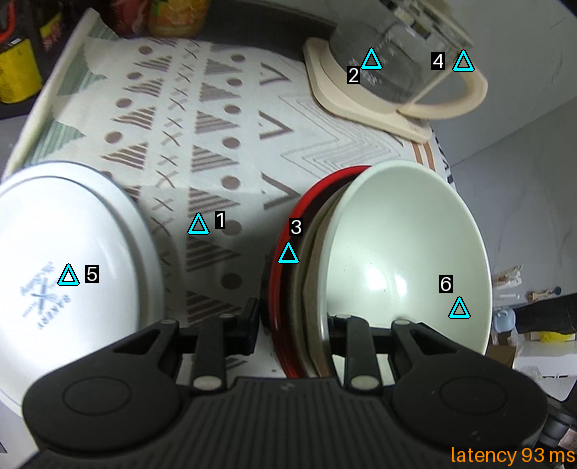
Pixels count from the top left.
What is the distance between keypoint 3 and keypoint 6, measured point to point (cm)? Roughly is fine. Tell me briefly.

Approximately 14 centimeters.

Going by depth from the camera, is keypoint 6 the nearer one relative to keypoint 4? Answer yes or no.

yes

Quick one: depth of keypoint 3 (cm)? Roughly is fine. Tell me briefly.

It's roughly 13 centimeters from the lens.

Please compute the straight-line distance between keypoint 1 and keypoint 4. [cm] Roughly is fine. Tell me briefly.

roughly 36 centimeters

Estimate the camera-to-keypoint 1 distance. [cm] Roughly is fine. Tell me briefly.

22 centimeters.

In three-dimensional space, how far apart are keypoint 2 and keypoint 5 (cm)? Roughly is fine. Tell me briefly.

My estimate is 37 centimeters.

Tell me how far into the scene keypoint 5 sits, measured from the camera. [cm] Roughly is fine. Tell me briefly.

16 centimeters from the camera.

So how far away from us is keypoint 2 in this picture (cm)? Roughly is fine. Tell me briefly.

Depth: 24 centimeters.

